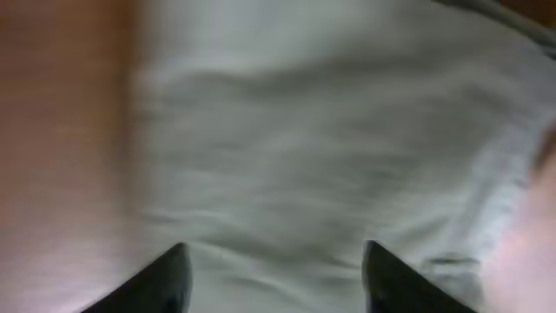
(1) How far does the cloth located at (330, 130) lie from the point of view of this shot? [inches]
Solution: 7.9 in, roughly.
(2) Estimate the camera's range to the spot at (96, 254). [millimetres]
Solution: I'd estimate 193 mm.
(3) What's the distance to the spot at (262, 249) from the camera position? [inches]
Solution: The depth is 8.6 in.
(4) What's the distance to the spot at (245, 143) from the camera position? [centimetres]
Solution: 19.0 cm from the camera.
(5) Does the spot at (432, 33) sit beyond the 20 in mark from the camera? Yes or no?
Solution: no
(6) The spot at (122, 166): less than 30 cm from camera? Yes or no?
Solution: yes
